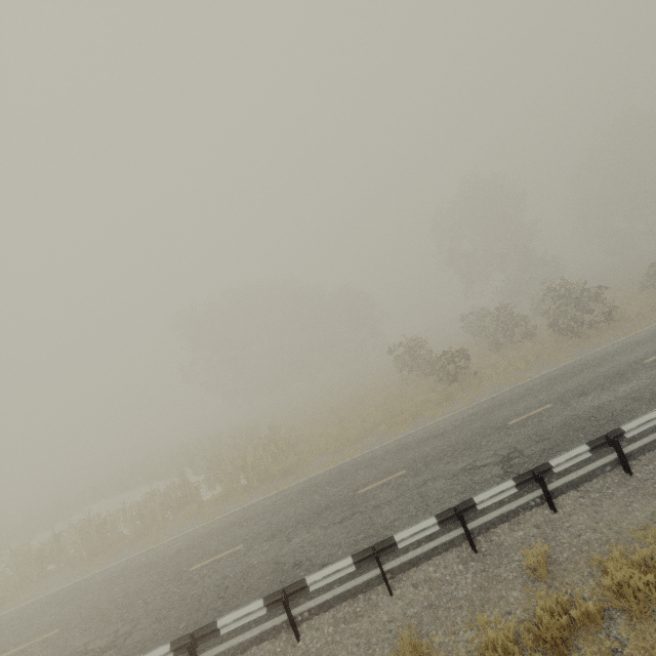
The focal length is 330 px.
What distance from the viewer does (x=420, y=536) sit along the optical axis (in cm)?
722

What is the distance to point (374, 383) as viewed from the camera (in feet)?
103

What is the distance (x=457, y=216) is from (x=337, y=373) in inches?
1059

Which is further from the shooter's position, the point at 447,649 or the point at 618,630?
the point at 447,649

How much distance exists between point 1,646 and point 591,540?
16945 millimetres

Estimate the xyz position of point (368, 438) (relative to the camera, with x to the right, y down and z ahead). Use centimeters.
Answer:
(209, 570, 1695)

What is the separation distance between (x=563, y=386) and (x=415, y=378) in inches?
530

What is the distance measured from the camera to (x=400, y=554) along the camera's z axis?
7648 millimetres

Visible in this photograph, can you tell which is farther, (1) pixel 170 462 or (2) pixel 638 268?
(2) pixel 638 268

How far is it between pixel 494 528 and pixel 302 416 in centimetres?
2132

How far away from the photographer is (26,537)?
80.7 feet

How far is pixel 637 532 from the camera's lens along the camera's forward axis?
602 centimetres

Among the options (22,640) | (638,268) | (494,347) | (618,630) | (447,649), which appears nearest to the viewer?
(618,630)

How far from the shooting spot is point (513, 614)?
550 centimetres

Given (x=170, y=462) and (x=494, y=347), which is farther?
(x=170, y=462)

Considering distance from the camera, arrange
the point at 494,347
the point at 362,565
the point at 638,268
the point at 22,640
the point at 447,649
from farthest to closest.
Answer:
the point at 638,268 → the point at 494,347 → the point at 22,640 → the point at 362,565 → the point at 447,649

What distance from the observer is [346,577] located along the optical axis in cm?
757

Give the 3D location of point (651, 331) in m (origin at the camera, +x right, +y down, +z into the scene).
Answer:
(15.22, 0.17, 15.44)

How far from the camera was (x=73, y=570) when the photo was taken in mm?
14914

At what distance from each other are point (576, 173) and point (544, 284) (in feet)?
104

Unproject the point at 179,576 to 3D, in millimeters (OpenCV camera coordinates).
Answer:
(-4625, 7762, 10242)

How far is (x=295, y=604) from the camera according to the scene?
7.38 metres
